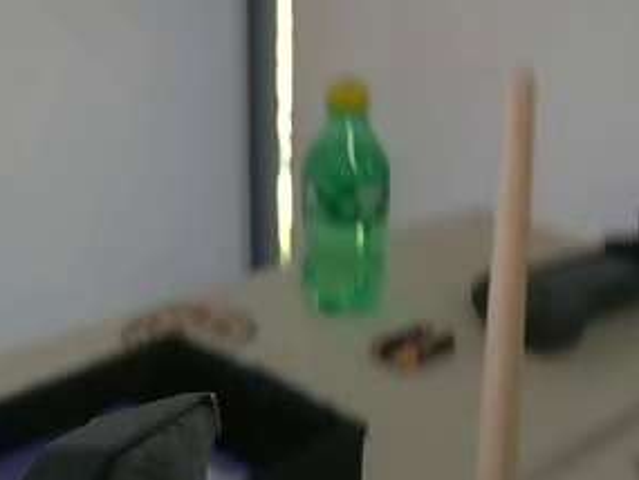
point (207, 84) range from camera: 0.948 meters.
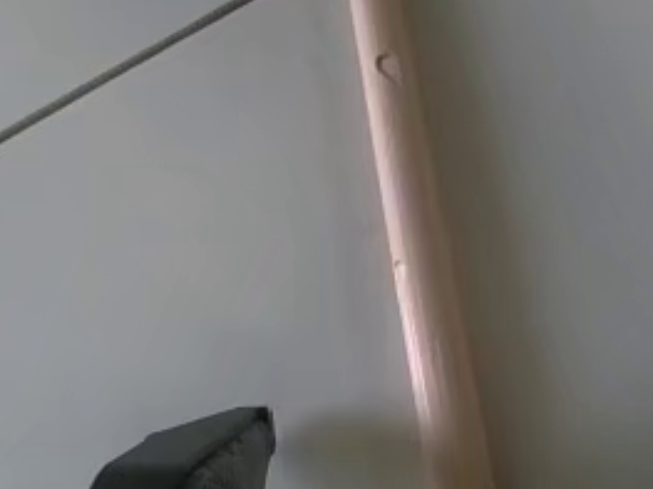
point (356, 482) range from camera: 0.105 meters.
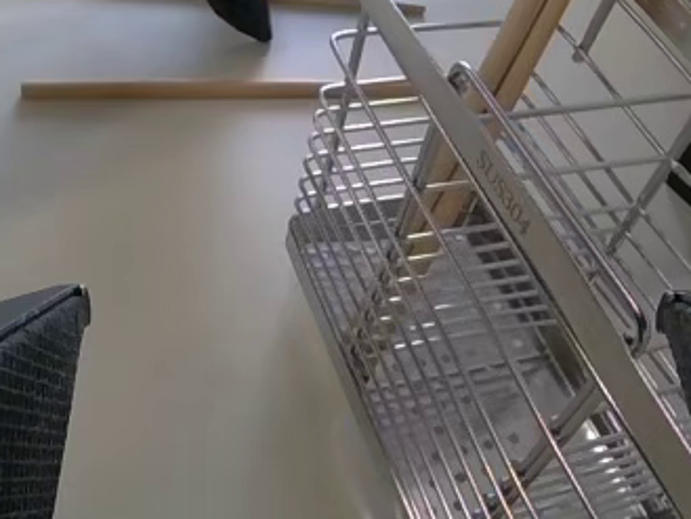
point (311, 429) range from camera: 0.288 meters.
